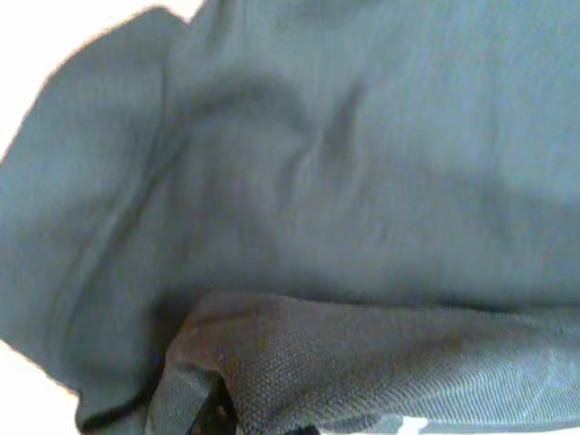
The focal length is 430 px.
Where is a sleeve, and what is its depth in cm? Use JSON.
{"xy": [20, 258], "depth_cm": 19.3}
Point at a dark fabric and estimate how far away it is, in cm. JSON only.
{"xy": [393, 151], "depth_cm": 22.4}
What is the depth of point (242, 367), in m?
0.089
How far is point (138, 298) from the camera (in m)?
0.199
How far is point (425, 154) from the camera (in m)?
0.228
